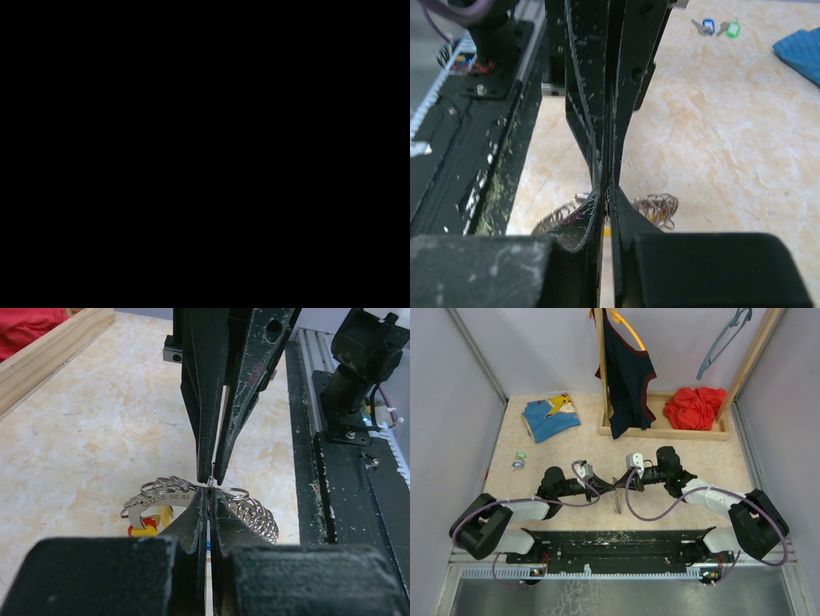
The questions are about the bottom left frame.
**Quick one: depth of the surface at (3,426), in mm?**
339 millimeters

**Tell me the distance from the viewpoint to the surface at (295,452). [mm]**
386 millimeters

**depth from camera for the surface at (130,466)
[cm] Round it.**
32 centimeters

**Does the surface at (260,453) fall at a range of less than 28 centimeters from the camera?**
no

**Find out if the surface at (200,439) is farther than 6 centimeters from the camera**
yes

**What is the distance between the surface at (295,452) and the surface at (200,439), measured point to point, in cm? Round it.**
29 centimeters

